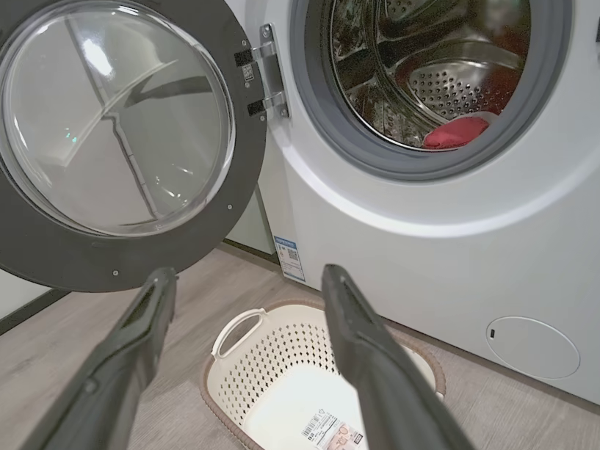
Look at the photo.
| dist the white washing machine located at (x=510, y=248) to the washing machine door located at (x=76, y=123) | 54.9 centimetres |
| distance from camera to the washing machine door located at (x=76, y=123) | 38.0 centimetres |
| camera depth of the basket located at (x=290, y=388) | 63.6 centimetres |
| more distant: the surface at (x=297, y=367) or the white washing machine located at (x=510, y=248) | the surface at (x=297, y=367) |
| the surface at (x=280, y=439) z distance from camera | 56.0 centimetres |
| the surface at (x=418, y=281) depth | 61.8 centimetres |
| depth at the surface at (x=187, y=411) | 62.6 centimetres |
| front-most of the surface at (x=69, y=9), the surface at (x=187, y=20) | the surface at (x=69, y=9) |
